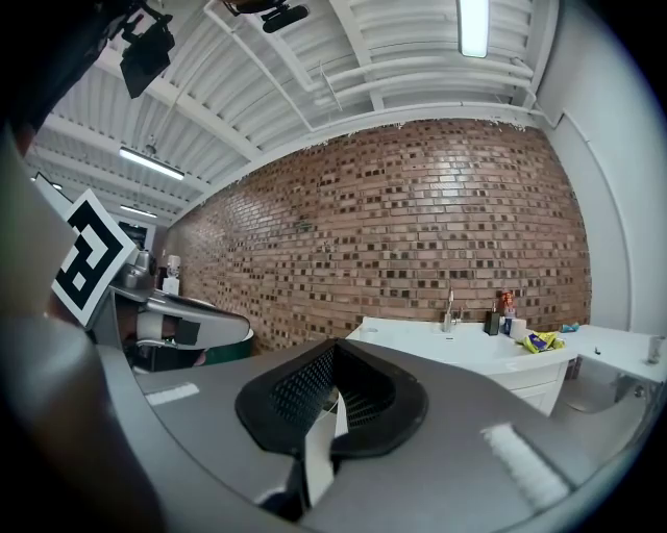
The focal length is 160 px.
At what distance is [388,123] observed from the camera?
115.9cm

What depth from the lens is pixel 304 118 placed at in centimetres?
122.4

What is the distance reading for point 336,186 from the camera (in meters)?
1.256

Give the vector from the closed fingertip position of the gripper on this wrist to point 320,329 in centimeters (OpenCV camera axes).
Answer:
(-9.9, 44.7, 101.4)

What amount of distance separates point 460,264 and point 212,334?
3.693 ft

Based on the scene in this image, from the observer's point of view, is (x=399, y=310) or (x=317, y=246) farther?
(x=317, y=246)

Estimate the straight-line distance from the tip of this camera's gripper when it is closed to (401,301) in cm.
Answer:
94.6

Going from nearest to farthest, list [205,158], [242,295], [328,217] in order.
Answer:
[328,217] < [242,295] < [205,158]

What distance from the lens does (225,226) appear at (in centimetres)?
190.4

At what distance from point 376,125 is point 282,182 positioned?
1.126 m

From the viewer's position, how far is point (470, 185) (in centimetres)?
82.6

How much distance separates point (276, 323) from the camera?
4.237 ft

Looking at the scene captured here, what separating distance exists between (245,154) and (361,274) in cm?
245.6

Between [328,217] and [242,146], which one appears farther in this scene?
[242,146]

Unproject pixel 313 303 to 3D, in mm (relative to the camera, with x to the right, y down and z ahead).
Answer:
(-165, 311, 1174)

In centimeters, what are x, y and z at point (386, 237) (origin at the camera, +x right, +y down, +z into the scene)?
(35.0, -17.2, 102.9)

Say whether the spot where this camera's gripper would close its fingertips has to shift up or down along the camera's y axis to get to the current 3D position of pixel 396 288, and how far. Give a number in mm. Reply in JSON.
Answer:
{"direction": "down", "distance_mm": 112}

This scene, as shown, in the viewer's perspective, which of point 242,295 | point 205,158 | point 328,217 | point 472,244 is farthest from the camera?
point 205,158

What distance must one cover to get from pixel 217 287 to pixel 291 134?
2.305m

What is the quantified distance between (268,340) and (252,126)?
266.5 cm

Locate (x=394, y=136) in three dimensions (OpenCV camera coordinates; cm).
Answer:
(52.7, -111.4, 111.2)

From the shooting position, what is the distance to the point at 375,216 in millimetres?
1080

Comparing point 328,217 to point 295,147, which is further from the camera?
point 295,147

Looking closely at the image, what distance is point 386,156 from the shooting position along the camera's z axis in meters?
1.116

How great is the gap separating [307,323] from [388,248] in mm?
818

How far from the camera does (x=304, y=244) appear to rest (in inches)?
50.75

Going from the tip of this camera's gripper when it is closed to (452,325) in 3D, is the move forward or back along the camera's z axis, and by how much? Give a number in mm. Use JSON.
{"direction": "forward", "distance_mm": 629}
